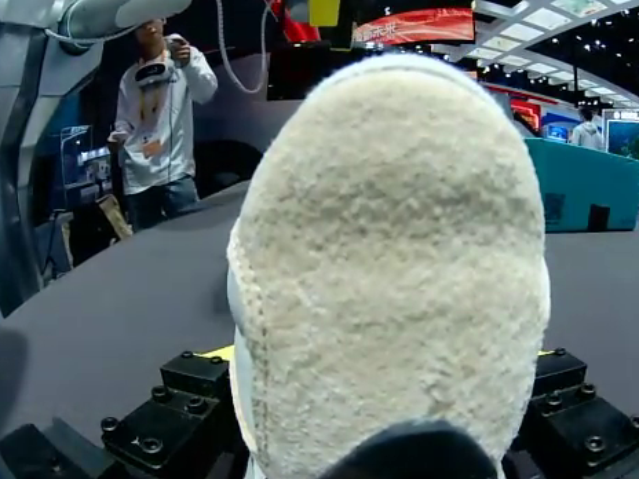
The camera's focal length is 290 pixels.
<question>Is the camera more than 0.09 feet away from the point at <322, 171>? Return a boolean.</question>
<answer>True</answer>
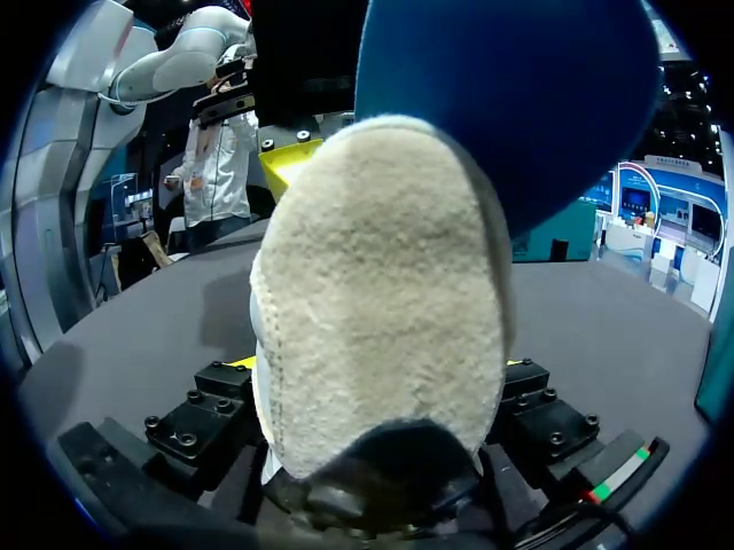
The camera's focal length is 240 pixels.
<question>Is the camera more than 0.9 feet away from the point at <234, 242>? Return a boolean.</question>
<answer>True</answer>
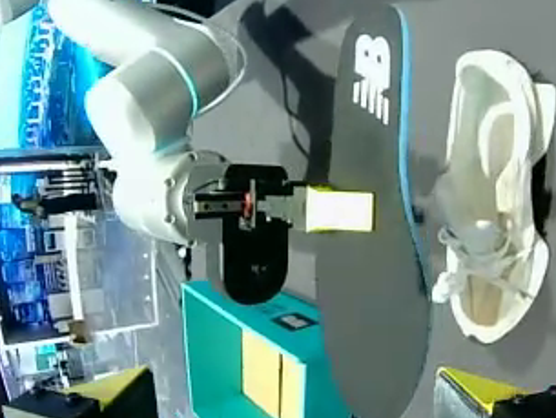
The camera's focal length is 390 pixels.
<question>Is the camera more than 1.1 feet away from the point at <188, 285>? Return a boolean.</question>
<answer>True</answer>
